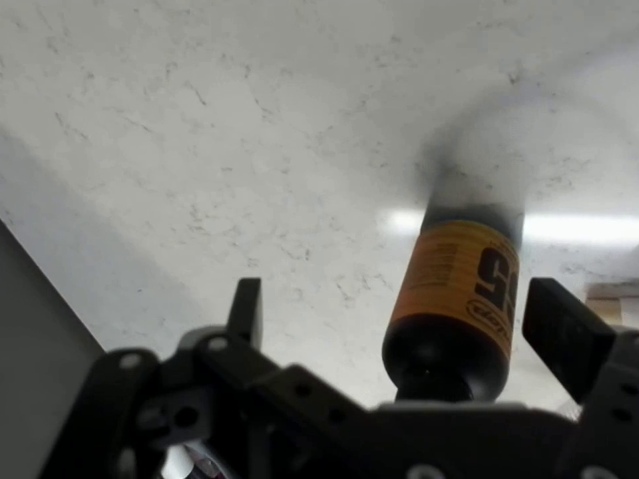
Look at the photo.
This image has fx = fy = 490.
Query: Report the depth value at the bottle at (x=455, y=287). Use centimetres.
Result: 19.9 cm
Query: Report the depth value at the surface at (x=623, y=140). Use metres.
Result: 0.186 m
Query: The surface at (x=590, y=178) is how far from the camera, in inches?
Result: 7.9 in
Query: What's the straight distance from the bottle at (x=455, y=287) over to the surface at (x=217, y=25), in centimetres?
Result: 15.0 cm
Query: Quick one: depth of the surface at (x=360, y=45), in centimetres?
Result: 19.6 cm
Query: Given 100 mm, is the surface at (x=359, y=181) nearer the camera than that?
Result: no
